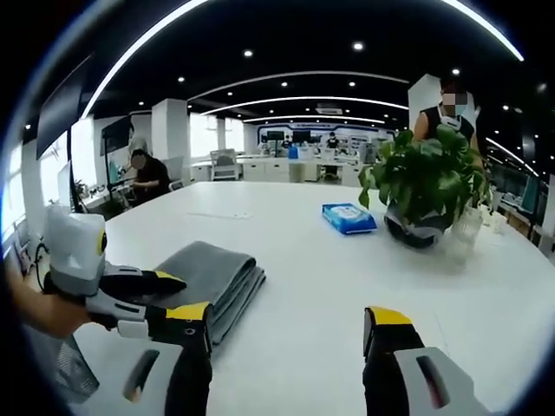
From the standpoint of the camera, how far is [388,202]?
42.1 cm

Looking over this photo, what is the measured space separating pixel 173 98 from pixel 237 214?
14.488 feet

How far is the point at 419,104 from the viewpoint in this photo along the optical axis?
2.275 meters

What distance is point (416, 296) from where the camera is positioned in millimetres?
237

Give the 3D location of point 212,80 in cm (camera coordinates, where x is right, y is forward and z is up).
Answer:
(-157.2, 285.5, 309.4)

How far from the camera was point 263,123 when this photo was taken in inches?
224.61

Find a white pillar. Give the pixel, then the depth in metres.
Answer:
(169, 130), 3.131 metres

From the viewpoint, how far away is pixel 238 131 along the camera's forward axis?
5.939 metres

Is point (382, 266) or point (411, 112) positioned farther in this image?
point (411, 112)

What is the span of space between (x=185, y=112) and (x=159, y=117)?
2.339 ft

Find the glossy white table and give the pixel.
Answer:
[329, 286]

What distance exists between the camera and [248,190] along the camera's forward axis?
96.8 cm

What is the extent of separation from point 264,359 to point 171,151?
445.2cm

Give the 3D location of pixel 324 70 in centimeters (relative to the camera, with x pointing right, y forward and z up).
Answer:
(79.4, 269.0, 306.5)

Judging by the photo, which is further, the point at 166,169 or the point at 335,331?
the point at 166,169

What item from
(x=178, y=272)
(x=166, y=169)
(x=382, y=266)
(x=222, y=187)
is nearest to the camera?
(x=178, y=272)

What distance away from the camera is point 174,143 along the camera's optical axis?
3.398m

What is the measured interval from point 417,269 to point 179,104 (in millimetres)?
4948

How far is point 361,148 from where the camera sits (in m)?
3.074

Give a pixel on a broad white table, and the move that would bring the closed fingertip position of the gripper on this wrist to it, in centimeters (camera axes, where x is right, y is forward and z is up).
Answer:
[347, 286], offset (9.3, 15.7, -5.3)
